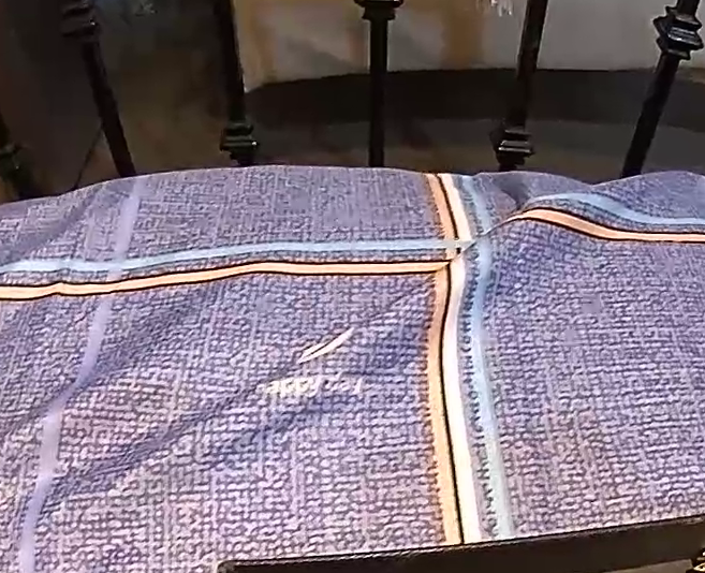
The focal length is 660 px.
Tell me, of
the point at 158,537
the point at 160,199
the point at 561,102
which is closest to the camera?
the point at 158,537

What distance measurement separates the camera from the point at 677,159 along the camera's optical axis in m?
1.189

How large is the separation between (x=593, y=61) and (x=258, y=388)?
0.881 metres

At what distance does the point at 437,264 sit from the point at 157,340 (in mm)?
116

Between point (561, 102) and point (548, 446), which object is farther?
point (561, 102)

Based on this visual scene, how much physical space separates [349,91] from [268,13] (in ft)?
1.010

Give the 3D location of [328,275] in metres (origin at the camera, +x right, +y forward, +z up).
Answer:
(-0.010, 0.272, 0.005)

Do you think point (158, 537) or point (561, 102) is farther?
point (561, 102)

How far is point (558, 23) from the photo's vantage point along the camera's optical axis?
34.77 inches

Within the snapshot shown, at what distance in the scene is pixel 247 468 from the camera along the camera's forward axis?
214 mm

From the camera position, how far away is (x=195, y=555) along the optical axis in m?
0.195

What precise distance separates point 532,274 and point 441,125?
0.987 m

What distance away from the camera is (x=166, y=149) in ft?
3.863

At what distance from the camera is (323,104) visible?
46.35 inches

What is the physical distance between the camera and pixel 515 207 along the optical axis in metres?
0.306

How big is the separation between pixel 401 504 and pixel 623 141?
3.863ft

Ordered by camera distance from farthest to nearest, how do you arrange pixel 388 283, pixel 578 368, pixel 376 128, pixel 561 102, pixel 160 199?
pixel 561 102, pixel 376 128, pixel 160 199, pixel 388 283, pixel 578 368

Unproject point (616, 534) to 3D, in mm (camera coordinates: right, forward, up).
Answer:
(74, 164, -67)

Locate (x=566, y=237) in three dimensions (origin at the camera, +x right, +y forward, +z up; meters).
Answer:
(0.091, 0.276, 0.024)

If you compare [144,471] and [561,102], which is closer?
[144,471]

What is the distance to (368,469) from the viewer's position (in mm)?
217

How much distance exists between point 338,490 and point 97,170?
3.548 feet

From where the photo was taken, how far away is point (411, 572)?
0.168m
